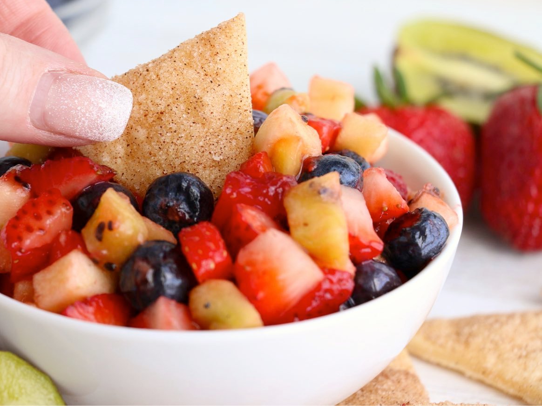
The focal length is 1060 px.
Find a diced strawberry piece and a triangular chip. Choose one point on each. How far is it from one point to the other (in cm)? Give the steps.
Diced strawberry piece: pixel (65, 176), depth ≈ 20.2 cm
Triangular chip: pixel (186, 113), depth ≈ 21.5 cm
Offset in the image plane ≈ 2.6 cm
Depth offset = 21.5 - 20.2 = 1.3 cm
Straight-line distance = sqrt(offset in the image plane^2 + depth offset^2) = sqrt(2.6^2 + 1.3^2) = 2.9 cm
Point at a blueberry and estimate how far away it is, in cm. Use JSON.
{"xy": [156, 275], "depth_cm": 18.0}
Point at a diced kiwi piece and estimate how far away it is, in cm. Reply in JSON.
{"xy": [222, 306], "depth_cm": 17.8}
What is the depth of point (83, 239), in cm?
19.3
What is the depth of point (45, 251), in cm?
19.3
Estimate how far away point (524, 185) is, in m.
0.290
